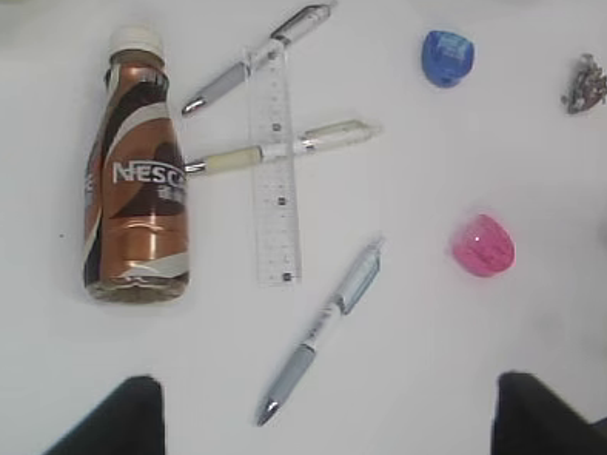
viewer distance to pixel x=328, y=244	49.9 cm
viewer distance to pixel x=353, y=147	52.5 cm
viewer distance to pixel x=490, y=304	52.2 cm
viewer distance to pixel x=398, y=71	55.5 cm
viewer distance to pixel x=342, y=133	51.8 cm
